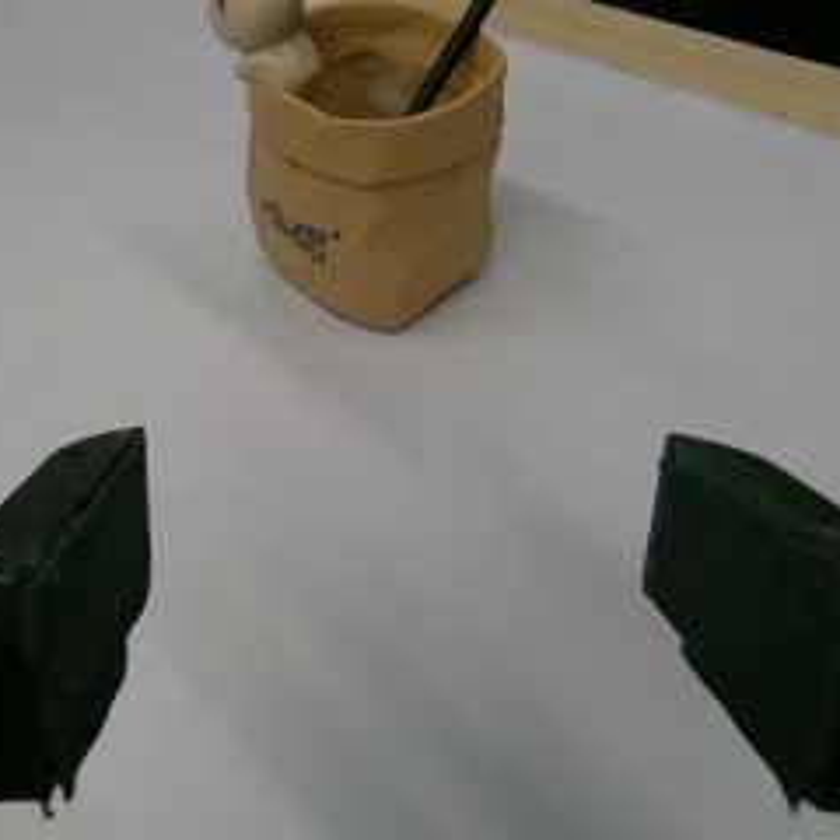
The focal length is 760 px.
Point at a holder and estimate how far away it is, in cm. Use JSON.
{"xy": [379, 166], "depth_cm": 20.6}
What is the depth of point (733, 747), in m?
0.165
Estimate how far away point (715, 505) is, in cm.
8.5
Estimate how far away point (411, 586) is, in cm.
19.7
